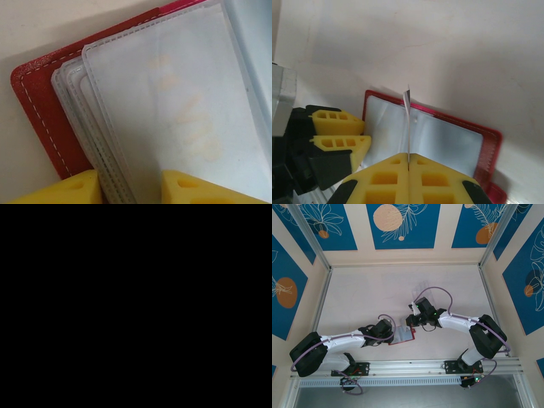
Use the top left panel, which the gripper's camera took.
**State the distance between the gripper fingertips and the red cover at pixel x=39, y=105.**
1.6 in, roughly.

